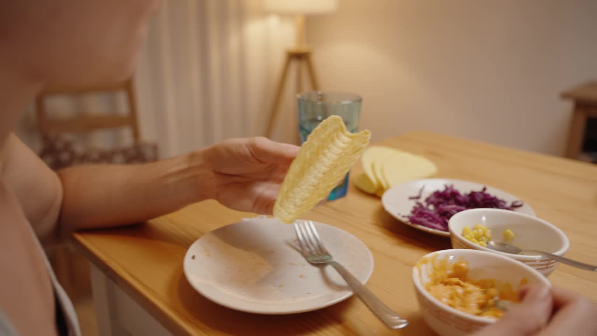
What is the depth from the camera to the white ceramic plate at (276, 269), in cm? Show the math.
Edges: (183, 265), (374, 265)
Real size across the view ~ 30.5 cm
Apparent size = 374 - 183 = 191 px
Focal length ~ 460 px
Depth = focal length * real size / apparent size = 460 * 30.5 / 191 = 73.5 cm
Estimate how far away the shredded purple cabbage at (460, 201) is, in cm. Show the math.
Edges: (406, 217), (524, 204)
Real size across the view ~ 24.6 cm
Apparent size = sqrt((524 - 406)**2 + (217 - 204)**2) = 119 px
Depth = focal length * real size / apparent size = 460 * 24.6 / 119 = 95.1 cm
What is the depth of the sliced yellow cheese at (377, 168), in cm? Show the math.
Edges: (376, 146), (376, 190)
Real size across the view ~ 11.5 cm
Apparent size = 190 - 146 = 44 px
Depth = focal length * real size / apparent size = 460 * 11.5 / 44 = 120.2 cm
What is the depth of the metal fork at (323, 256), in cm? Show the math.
Edges: (293, 223), (393, 329)
Real size across the view ~ 22.4 cm
Apparent size = sqrt((393 - 293)**2 + (329 - 223)**2) = 146 px
Depth = focal length * real size / apparent size = 460 * 22.4 / 146 = 70.6 cm
